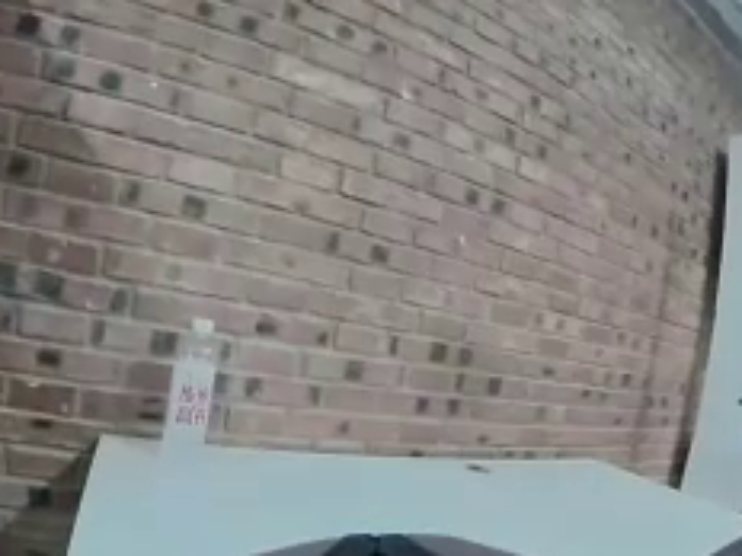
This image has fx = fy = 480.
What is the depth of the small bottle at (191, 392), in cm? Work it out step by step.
Actual span ≈ 19.3 cm
Edge pixels: (183, 445), (204, 319)
Span in the image = √((204 - 183)² + (445 - 319)²) = 128 px
Depth = focal length · actual span / span in the image = 480 · 19.3 / 128 = 72.4 cm
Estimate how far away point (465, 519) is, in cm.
71.0
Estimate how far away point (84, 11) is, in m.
0.66
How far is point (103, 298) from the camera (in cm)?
72.0
